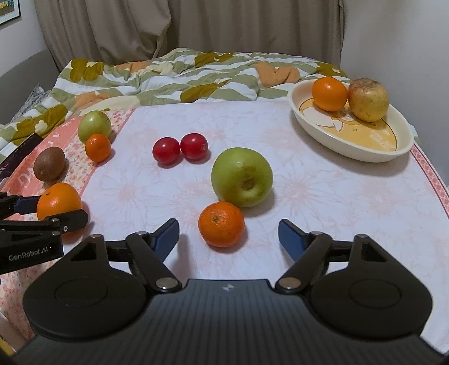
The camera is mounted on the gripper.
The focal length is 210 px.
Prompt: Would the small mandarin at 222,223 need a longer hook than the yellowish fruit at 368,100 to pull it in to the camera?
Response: no

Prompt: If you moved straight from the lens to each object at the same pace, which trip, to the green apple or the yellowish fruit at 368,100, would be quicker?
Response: the green apple

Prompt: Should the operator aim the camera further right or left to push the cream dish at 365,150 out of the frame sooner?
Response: left

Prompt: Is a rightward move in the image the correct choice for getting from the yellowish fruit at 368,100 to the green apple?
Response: no

